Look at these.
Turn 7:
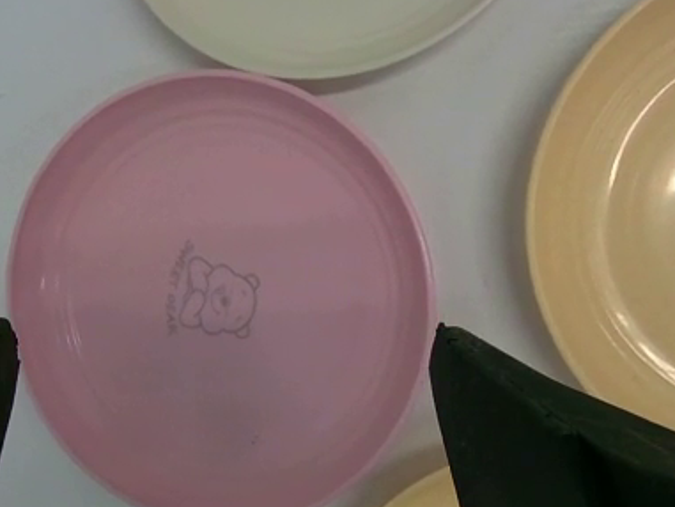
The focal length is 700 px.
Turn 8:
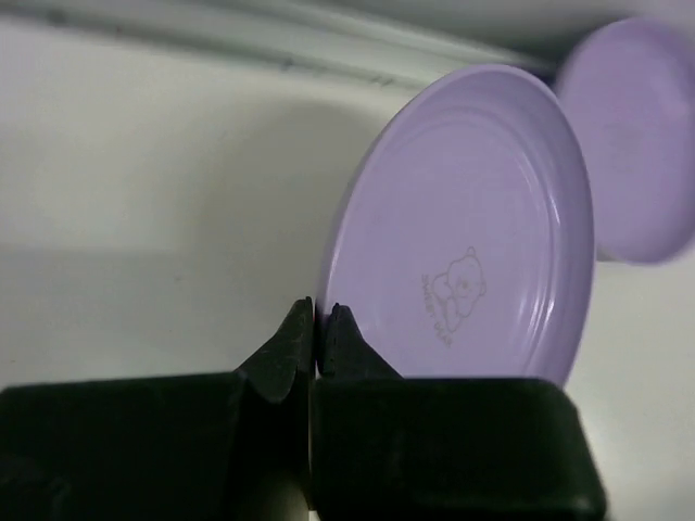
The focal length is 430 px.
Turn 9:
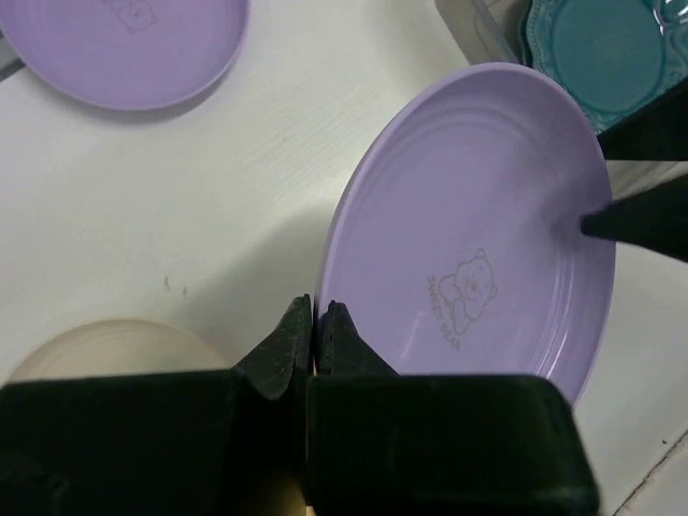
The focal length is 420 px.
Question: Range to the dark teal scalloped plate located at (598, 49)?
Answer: 433 millimeters

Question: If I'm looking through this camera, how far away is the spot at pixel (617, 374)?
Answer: 451 millimeters

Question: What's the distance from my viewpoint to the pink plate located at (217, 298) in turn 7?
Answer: 315 millimeters

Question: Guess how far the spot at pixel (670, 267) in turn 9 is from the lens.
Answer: 469 millimeters

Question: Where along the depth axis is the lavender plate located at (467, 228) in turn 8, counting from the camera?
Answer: 191 millimeters

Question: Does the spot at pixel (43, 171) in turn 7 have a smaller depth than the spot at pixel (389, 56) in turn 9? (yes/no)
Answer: Yes

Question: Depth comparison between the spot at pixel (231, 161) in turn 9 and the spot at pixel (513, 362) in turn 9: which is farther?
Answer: The spot at pixel (231, 161) in turn 9

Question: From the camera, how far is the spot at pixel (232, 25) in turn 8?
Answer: 240 millimeters

